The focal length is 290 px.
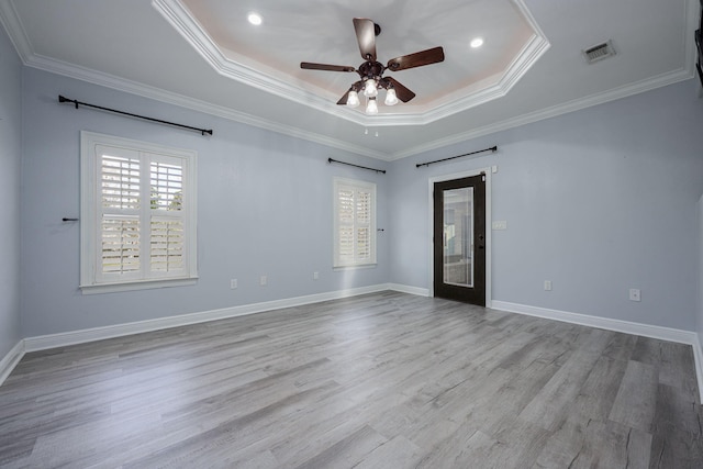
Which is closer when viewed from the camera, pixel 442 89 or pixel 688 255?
pixel 688 255

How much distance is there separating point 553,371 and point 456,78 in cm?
337

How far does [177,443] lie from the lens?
152 centimetres

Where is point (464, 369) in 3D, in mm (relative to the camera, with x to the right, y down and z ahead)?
(911, 1094, 2383)

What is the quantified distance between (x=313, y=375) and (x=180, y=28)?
3.05 meters

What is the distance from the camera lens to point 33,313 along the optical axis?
2.77m

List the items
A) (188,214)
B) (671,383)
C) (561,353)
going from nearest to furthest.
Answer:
(671,383) < (561,353) < (188,214)

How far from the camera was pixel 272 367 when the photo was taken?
2.42 meters

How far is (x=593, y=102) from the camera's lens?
11.7ft

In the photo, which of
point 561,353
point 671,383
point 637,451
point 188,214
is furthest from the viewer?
point 188,214

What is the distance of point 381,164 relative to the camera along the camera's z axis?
19.4 ft

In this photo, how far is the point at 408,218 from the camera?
5.68 meters

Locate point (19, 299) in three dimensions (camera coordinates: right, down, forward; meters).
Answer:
(-3.02, 0.59, 2.68)

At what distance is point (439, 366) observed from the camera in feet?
8.00

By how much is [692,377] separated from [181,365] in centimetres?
402

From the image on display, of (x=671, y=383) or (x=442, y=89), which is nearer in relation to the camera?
(x=671, y=383)

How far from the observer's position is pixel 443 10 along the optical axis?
2549 millimetres

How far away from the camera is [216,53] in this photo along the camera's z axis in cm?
293

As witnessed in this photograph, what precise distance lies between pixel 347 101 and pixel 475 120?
7.17ft

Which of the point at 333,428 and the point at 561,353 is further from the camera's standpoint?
the point at 561,353

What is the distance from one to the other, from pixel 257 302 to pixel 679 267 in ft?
16.1

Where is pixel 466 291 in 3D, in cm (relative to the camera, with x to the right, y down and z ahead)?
(186, 92, 477)

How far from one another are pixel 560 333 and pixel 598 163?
2070 mm
